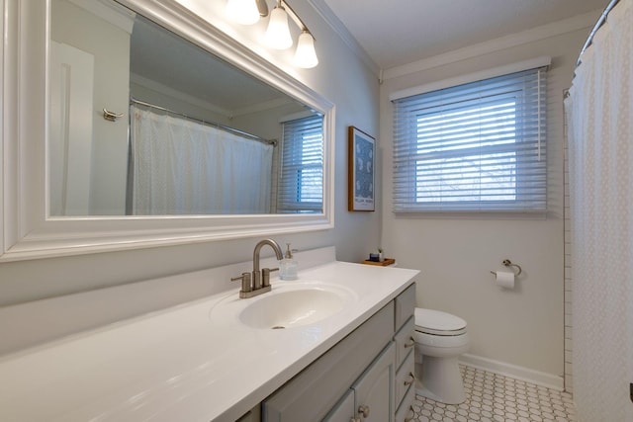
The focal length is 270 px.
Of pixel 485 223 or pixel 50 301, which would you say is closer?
pixel 50 301

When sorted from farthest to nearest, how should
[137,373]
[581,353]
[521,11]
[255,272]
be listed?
[521,11] > [581,353] > [255,272] > [137,373]

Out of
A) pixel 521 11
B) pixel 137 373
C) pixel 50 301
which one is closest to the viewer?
pixel 137 373

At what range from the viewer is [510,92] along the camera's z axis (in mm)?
1810

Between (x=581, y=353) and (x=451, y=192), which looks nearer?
(x=581, y=353)

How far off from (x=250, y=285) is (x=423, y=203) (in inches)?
62.7

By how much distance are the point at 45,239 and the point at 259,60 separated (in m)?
0.93

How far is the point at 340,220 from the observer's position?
5.69 feet

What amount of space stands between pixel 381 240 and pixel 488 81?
138cm

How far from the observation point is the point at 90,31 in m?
0.69

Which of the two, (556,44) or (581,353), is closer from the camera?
(581,353)

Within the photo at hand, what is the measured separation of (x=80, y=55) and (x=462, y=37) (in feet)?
6.96

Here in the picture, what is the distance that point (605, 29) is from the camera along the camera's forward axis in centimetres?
102

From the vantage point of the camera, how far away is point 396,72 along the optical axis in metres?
2.23

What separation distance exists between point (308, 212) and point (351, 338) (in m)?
0.78

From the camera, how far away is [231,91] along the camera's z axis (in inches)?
41.7

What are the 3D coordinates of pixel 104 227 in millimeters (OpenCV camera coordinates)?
(-534, 42, 683)

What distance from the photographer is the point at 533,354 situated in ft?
5.77

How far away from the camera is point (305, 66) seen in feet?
4.25

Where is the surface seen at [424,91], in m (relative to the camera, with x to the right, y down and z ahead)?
(0.82, -0.91, 2.06)

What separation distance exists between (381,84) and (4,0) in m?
2.21

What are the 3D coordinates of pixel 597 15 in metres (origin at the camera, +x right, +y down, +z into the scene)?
(1.64, -1.14, 1.58)

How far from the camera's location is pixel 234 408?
410 millimetres
